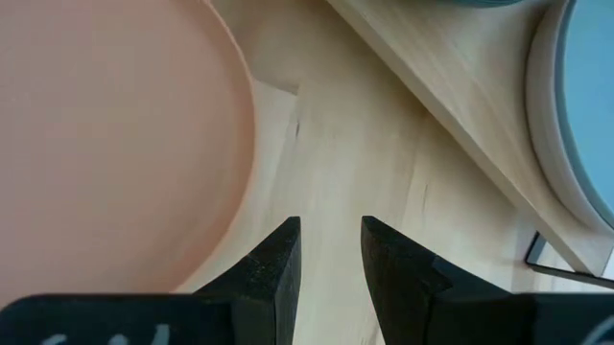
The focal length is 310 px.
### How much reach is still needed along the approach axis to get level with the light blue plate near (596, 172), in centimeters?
7.3 centimeters

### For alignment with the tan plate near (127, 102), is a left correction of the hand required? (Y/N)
Y

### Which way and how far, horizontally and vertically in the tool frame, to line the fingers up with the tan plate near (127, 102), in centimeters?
10.0 centimeters left, 3.5 centimeters up

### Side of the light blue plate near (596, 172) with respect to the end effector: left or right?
right

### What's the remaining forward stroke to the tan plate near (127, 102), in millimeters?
61 millimeters

